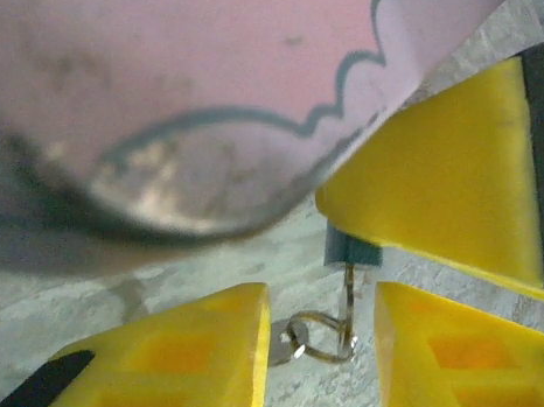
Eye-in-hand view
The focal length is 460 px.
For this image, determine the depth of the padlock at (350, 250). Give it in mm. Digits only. 88
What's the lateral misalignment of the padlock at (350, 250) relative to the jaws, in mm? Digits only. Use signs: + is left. -5
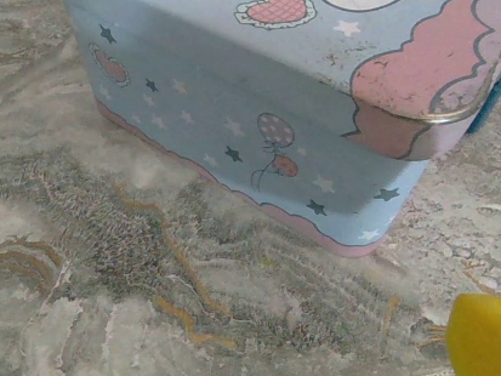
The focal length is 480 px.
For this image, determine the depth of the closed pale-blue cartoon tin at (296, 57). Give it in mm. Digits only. 107
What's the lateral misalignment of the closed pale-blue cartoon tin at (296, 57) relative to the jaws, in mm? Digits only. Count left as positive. -19
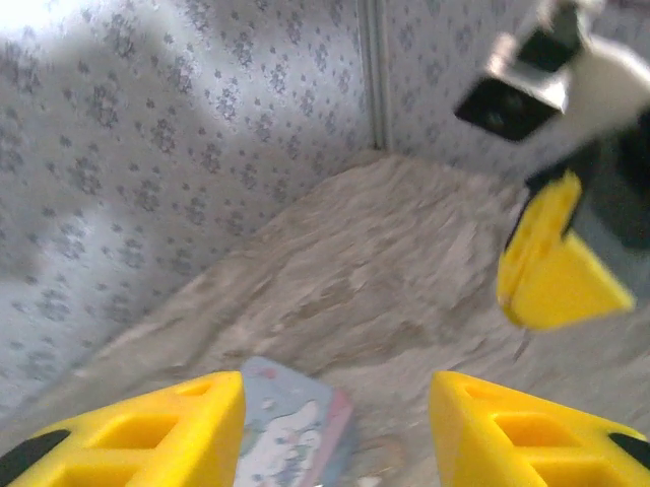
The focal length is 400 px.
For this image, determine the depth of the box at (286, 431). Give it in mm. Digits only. 367
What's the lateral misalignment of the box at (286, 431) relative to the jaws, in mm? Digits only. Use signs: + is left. 43
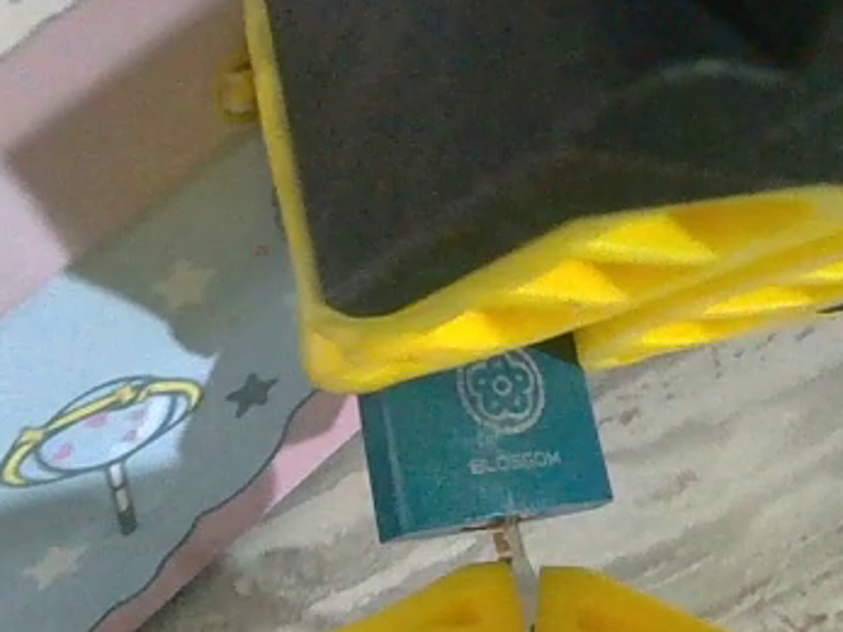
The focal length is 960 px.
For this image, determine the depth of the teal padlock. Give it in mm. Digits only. 87
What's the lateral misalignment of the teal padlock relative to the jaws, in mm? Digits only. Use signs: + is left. 5
